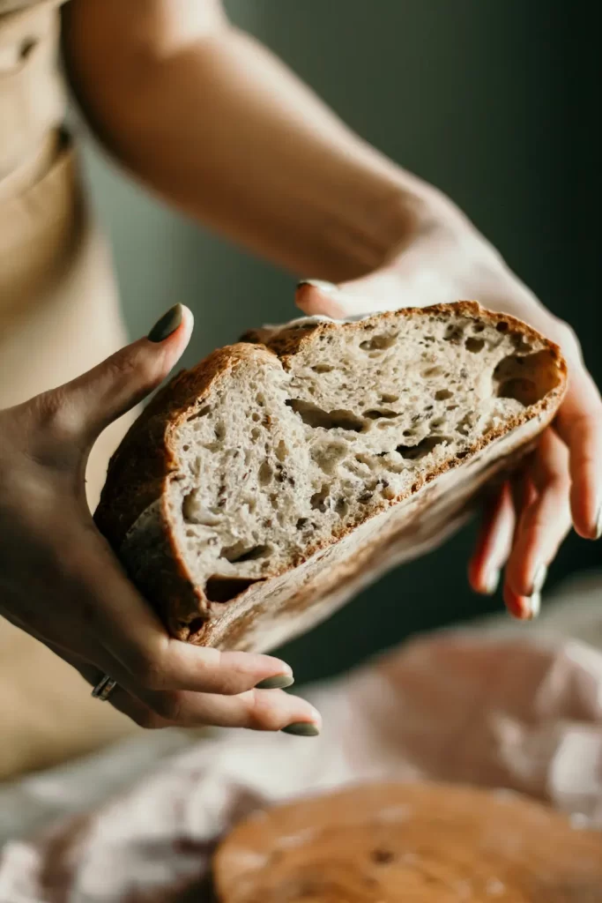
Along the camera's viewing axis, the halved sourdough loaf at column 320, row 464 is 22.6 inches out.
Between the spot at pixel column 479, row 385 and the halved sourdough loaf at column 320, row 464, the distance is 3.6 inches.
The spot at pixel column 583, row 439 lies at roughly 26.7 inches from the camera.
The spot at pixel column 27, row 361 sits 29.4 inches from the camera.
The spot at pixel column 267, row 699 appears at a camera distance of 23.7 inches.
